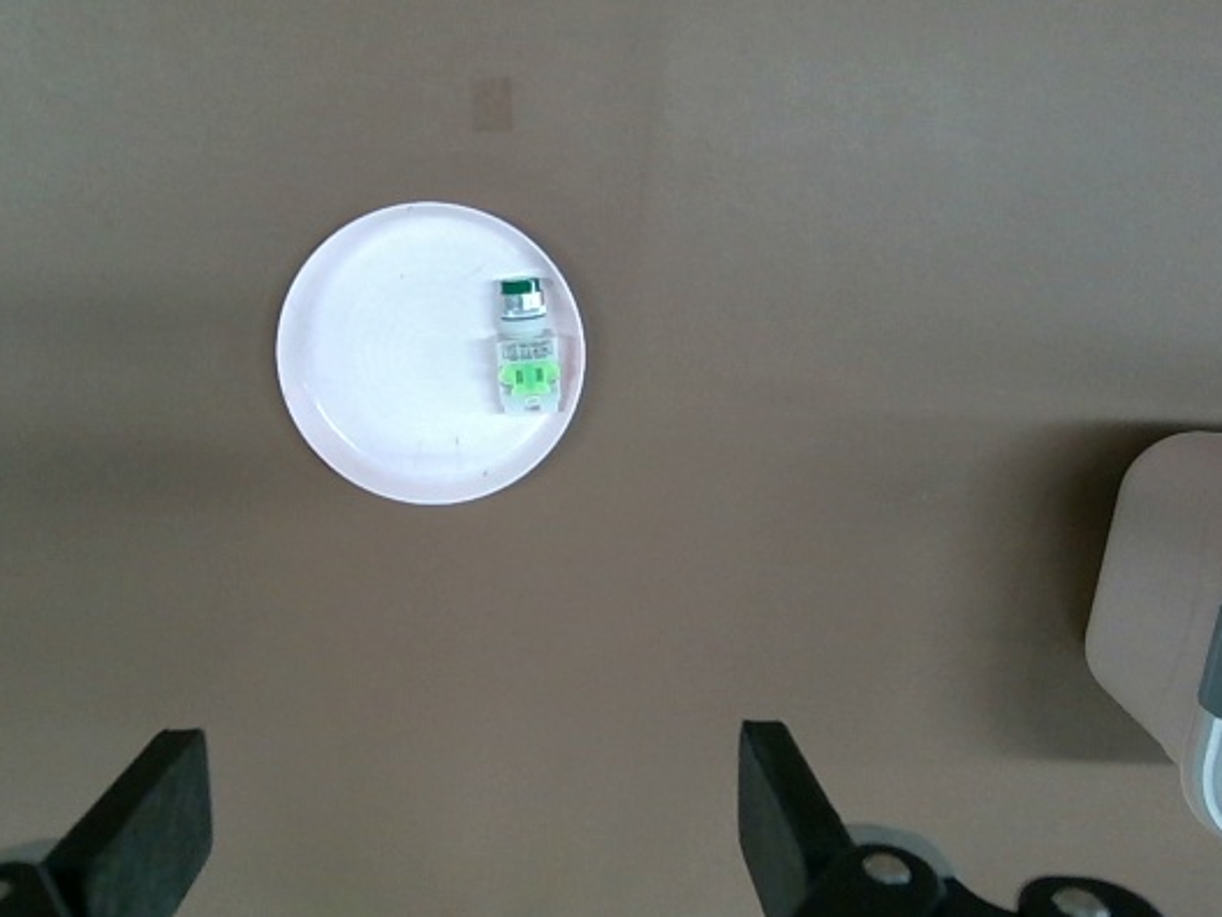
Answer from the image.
> Which side edge of the image, left or right, would the box @ (1181, 603) reach if pushed sideways along the longest route out?
left
> Claim one: the switch @ (524, 341) is longer than the plate @ (380, 371). Claim two: the switch @ (524, 341) is shorter than the plate @ (380, 371). Which one can be accepted, claim one or claim two?
claim two
> To fill a windowsill from end to end, which would you need a smaller number of, the plate @ (380, 371) or the switch @ (524, 341)?
the plate
